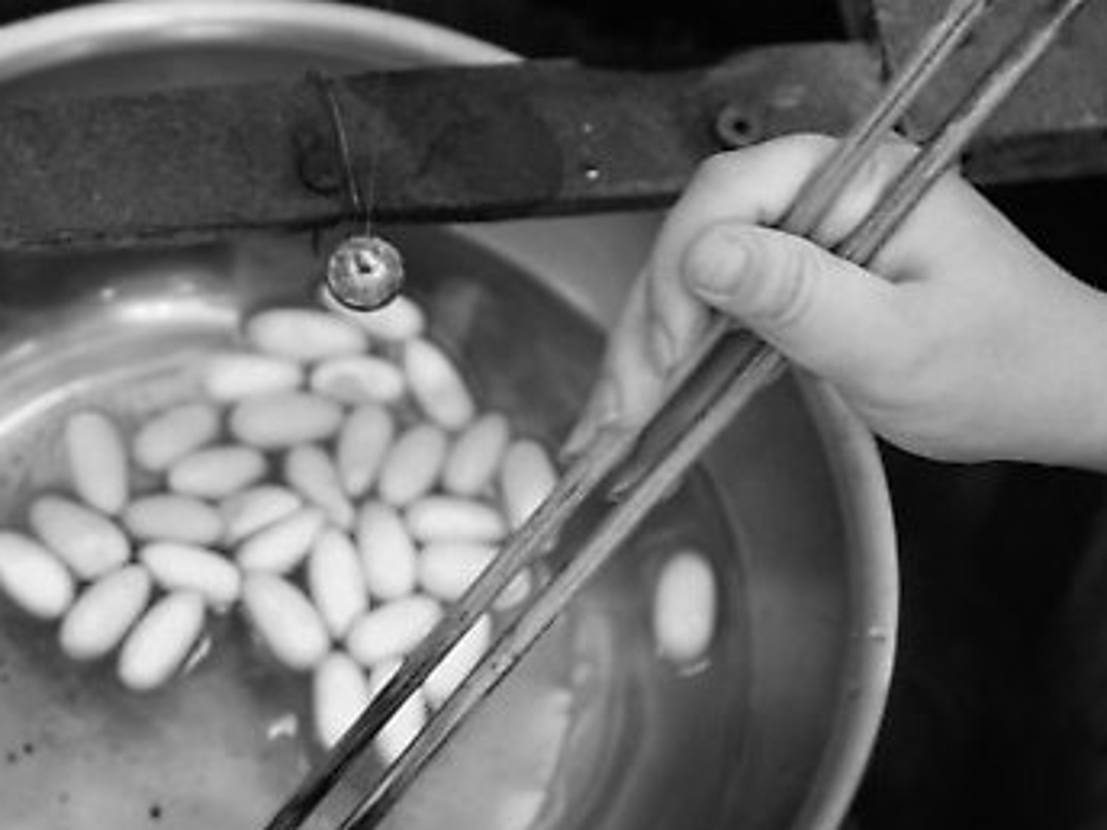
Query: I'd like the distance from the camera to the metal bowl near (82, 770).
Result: 1093 millimeters.
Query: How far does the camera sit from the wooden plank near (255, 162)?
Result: 1010 millimeters.
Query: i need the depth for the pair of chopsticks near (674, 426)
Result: 994 millimeters.
